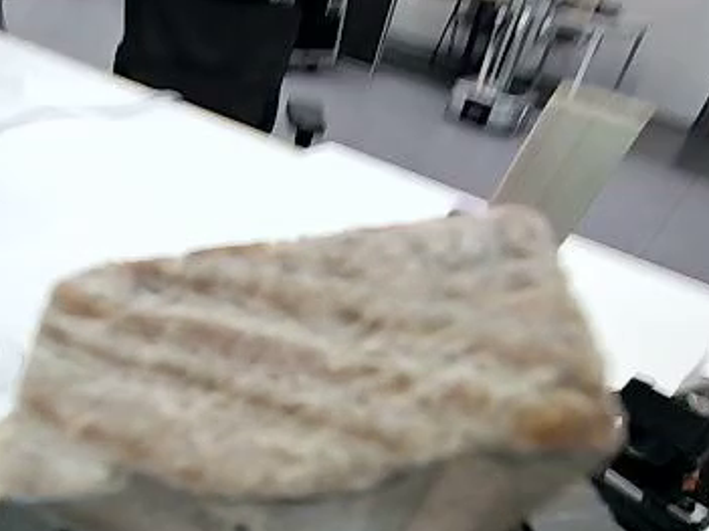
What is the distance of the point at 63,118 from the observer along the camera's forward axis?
0.806m

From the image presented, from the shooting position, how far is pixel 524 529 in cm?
6.4

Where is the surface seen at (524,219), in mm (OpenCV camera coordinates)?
(16, -4, 62)

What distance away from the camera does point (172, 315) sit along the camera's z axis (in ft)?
0.185

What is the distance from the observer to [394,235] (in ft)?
0.202

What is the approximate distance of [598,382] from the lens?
0.163ft

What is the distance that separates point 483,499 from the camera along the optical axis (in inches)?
2.17

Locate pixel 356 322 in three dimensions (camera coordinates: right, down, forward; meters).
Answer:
(0.000, 0.005, 0.055)

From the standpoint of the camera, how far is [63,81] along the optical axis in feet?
3.059

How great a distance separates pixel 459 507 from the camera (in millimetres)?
55

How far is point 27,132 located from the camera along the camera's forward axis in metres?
0.737

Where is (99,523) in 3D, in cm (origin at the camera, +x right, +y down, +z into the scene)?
(-2.4, 2.4, 5.2)
